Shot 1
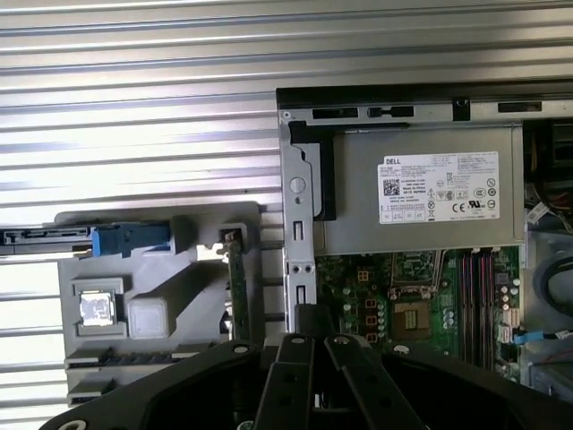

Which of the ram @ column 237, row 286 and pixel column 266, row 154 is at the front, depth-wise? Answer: the ram @ column 237, row 286
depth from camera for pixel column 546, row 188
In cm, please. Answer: 32.7 cm
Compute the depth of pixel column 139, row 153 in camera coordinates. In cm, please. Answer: 37.5 cm
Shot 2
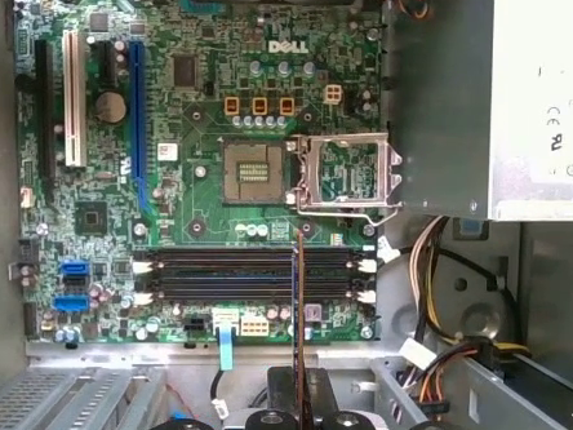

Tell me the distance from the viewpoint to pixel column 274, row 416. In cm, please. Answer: 12.0 cm
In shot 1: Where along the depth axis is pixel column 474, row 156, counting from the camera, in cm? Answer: 22.3 cm
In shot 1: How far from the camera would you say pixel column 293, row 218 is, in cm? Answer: 20.8 cm
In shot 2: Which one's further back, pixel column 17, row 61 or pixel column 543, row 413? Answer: pixel column 17, row 61
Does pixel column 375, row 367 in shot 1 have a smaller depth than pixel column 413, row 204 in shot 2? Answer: yes
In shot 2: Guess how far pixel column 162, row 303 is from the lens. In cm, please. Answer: 34.7 cm
